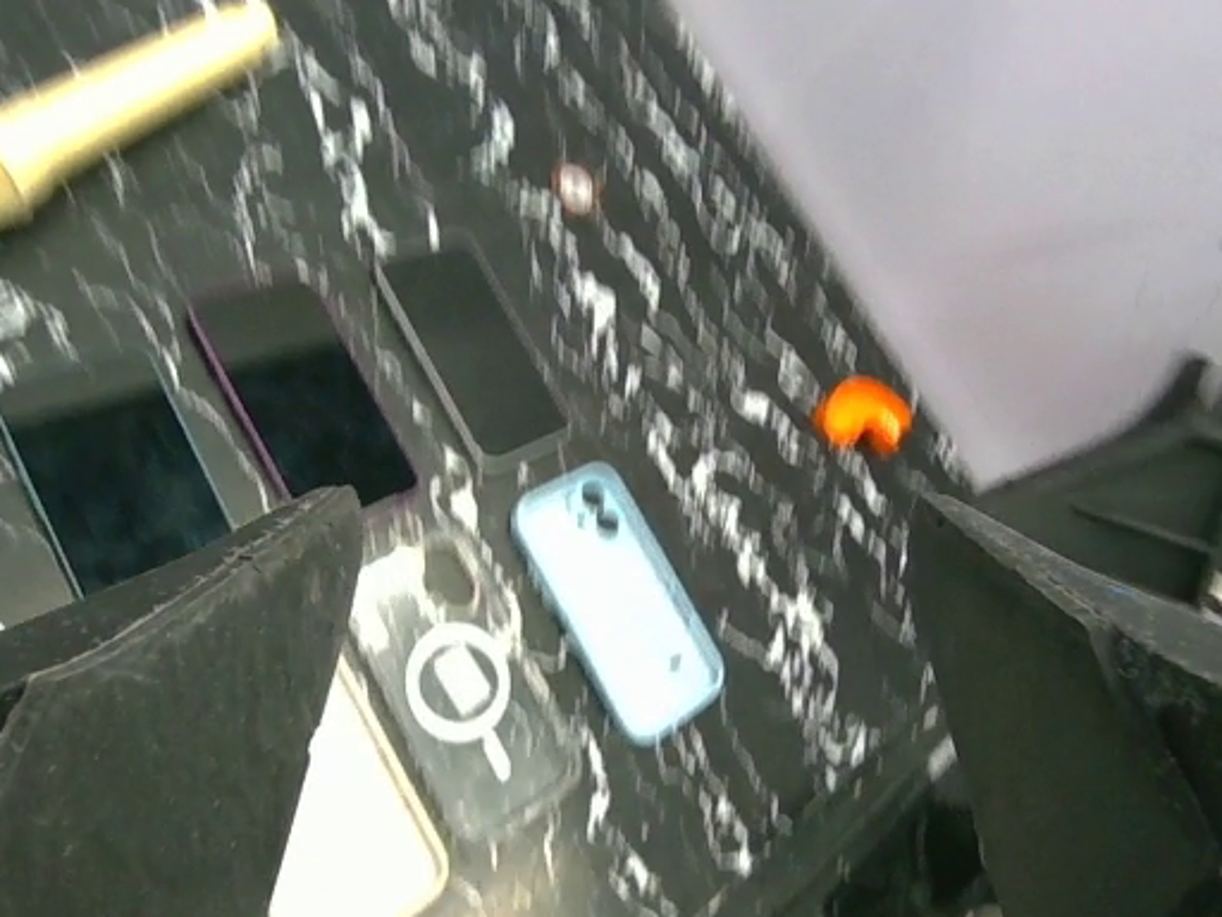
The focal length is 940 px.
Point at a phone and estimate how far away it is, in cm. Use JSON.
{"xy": [602, 571], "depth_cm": 55.6}
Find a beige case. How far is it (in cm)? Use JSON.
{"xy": [363, 865], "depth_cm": 42.0}
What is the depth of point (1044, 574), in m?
0.107
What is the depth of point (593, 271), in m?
0.660
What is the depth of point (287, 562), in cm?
12.0
